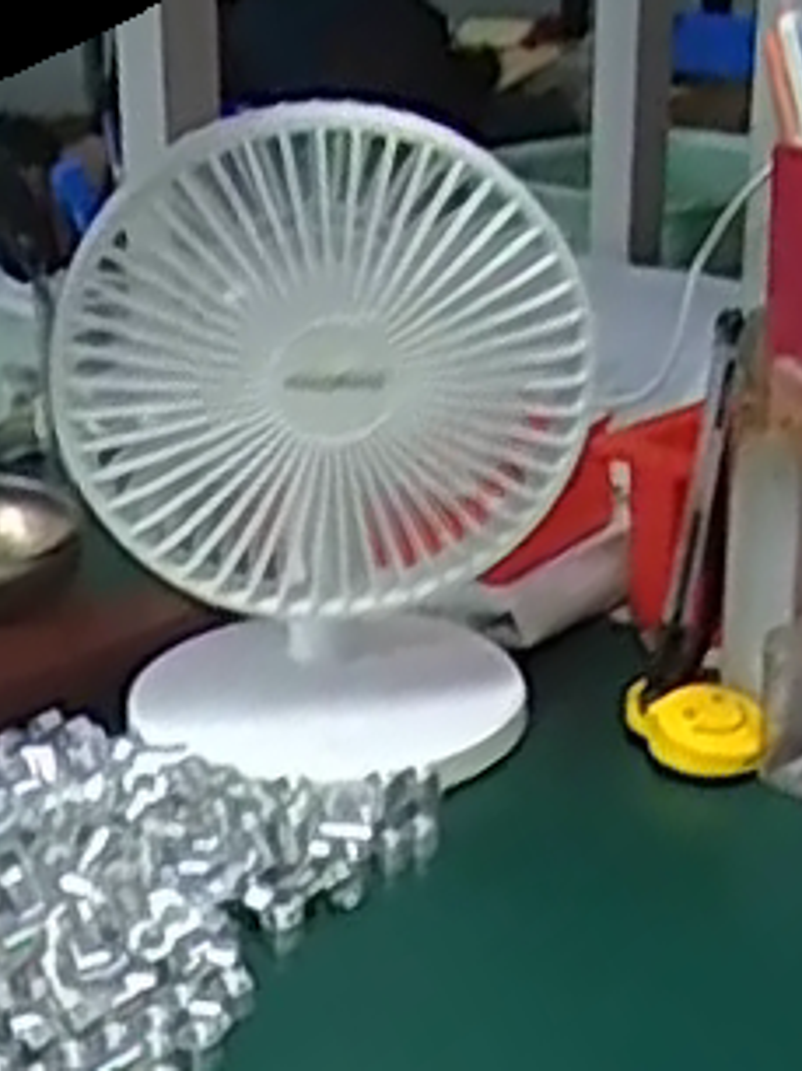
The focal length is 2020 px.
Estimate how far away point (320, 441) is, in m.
0.62
